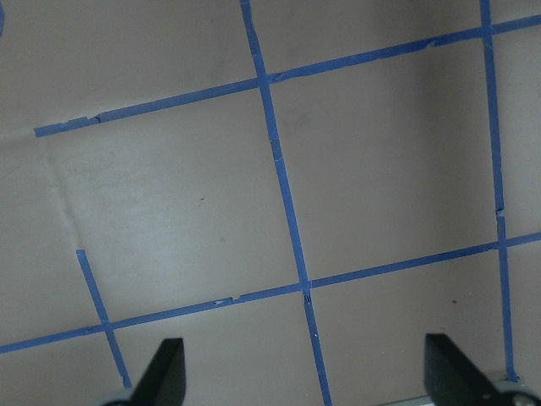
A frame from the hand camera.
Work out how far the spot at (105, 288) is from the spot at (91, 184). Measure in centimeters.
Looks like 12.5 centimeters.
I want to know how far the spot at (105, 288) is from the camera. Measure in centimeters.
Around 46.9 centimeters.
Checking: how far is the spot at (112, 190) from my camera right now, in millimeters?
It's 440 millimeters away.
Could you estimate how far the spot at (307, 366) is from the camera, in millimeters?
That's 502 millimeters.
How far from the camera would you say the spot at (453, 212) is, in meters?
0.455 meters.
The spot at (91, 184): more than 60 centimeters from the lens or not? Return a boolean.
false
